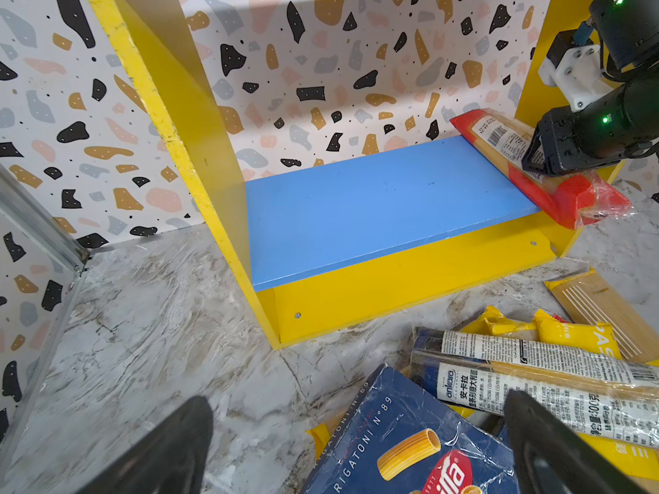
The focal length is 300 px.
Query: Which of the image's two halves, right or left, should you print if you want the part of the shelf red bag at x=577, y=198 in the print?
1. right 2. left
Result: 1. right
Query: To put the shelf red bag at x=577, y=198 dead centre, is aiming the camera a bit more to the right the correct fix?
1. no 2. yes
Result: 2. yes
